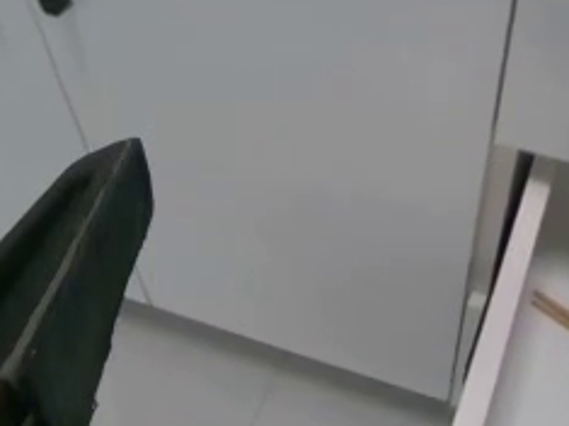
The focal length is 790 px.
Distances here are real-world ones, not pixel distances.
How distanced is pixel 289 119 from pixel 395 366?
0.347 m

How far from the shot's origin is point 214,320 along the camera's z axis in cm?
93.0

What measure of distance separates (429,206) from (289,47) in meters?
0.173

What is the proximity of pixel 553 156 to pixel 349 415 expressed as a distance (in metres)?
0.520

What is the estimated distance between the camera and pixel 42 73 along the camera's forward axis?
704 mm

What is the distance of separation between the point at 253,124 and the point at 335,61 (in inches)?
4.48

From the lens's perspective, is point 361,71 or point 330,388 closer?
point 361,71

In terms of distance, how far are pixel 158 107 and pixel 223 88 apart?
77 mm

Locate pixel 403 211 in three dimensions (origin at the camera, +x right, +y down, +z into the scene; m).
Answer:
(0.096, -0.001, 0.646)

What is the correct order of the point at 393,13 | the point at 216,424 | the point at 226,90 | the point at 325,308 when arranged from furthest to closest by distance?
the point at 216,424 > the point at 325,308 > the point at 226,90 > the point at 393,13

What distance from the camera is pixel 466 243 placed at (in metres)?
0.646

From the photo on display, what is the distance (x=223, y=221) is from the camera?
76.5 centimetres

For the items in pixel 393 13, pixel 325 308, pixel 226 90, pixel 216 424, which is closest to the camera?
pixel 393 13

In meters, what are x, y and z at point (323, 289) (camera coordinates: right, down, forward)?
(0.037, 0.074, 0.785)

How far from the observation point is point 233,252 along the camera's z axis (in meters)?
0.801

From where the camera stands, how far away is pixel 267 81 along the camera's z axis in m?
0.595

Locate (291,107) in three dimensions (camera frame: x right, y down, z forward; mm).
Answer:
(5, -80, 604)

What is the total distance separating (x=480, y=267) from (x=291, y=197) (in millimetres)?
173

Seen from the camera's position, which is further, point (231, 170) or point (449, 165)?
point (231, 170)

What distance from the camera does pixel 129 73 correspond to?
25.76 inches

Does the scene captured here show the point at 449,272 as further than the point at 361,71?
Yes

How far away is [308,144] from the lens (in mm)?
629

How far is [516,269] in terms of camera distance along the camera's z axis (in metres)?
0.527
